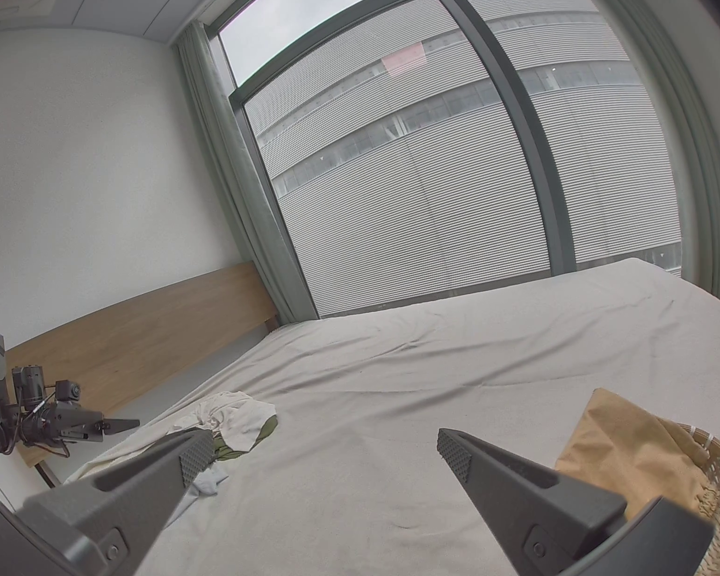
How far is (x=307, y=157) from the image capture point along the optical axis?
131.0 cm

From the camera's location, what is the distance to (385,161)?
3.856 feet

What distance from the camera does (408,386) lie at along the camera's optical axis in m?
0.538

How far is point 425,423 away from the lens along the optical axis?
41.0 centimetres

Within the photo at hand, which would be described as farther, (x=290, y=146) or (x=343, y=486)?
(x=290, y=146)

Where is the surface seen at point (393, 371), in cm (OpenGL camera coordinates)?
(9.4, -21.9, -62.3)

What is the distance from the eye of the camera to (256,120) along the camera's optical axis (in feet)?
4.471

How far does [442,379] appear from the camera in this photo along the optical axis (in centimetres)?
52.4

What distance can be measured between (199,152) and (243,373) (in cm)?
148.3

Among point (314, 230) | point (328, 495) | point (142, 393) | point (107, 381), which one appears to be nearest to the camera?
point (328, 495)

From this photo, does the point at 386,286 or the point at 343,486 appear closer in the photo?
the point at 343,486

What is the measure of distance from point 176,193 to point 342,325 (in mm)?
1219

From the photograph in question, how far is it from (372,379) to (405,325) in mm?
357

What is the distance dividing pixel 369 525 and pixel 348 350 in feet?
2.035

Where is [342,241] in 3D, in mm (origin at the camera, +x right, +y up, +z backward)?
(-96, 264, -1360)

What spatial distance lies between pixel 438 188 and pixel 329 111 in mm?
734

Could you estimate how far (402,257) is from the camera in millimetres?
1262

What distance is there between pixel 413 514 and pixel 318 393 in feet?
1.372

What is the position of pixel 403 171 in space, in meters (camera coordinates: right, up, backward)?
(0.226, 0.577, -1.160)

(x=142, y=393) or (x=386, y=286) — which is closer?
(x=142, y=393)

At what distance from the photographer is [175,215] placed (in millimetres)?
1095

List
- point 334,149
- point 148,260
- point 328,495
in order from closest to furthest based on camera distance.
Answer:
point 328,495, point 148,260, point 334,149

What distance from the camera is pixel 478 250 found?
3.699 ft
